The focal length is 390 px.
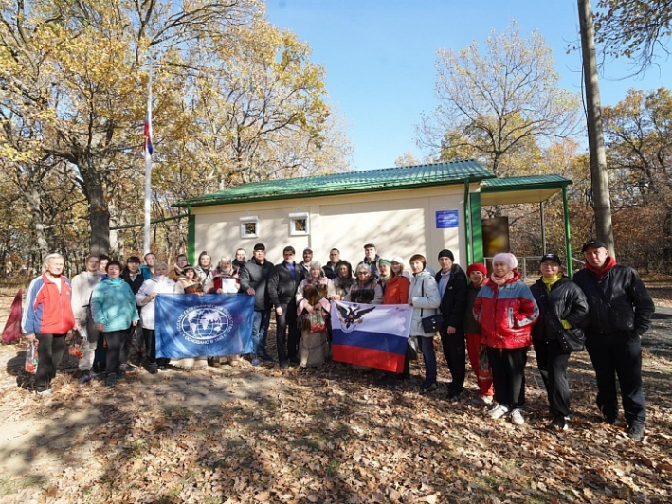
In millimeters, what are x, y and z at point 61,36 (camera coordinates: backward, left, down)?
(-11137, 8102, -6351)

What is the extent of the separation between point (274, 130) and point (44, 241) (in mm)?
13363

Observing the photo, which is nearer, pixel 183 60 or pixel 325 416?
pixel 325 416

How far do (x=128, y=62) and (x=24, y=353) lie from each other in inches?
386

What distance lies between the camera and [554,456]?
3.70 m

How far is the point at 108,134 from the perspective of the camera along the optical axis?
489 inches

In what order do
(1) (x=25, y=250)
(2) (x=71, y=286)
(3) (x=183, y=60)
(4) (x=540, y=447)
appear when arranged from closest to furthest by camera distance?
(4) (x=540, y=447) → (2) (x=71, y=286) → (3) (x=183, y=60) → (1) (x=25, y=250)

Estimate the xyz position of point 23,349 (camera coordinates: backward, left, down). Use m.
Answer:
(-7.75, 6.43, 1.99)

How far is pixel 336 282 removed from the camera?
6.55 metres

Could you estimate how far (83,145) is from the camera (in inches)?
484

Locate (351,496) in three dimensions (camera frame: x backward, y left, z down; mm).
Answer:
(-3110, -119, 1973)

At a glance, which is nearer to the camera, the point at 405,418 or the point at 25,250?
the point at 405,418

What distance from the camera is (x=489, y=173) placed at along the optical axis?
9328 mm

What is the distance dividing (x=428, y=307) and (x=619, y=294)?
2.05m

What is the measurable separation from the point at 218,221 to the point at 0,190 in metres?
24.5

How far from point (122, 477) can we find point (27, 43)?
1449 cm

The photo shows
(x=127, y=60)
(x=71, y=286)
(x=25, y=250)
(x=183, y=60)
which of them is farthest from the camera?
(x=25, y=250)

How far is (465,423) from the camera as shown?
438 cm

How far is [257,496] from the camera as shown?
10.2 feet

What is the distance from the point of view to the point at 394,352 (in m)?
5.61

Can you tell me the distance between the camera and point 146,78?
12.1 m

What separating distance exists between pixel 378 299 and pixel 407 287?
21.7 inches

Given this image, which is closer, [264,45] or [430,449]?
[430,449]
